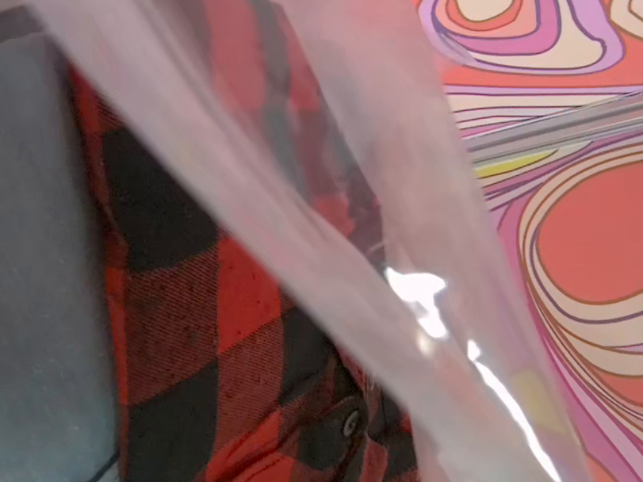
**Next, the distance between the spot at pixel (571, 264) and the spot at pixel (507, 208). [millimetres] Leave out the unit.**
107

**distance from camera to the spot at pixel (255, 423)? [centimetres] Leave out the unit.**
20.1

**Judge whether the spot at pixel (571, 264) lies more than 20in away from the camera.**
Yes.

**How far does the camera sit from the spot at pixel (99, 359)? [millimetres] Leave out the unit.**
148

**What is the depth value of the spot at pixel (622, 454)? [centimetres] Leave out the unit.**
65.4

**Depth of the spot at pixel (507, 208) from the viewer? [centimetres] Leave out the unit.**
78.6

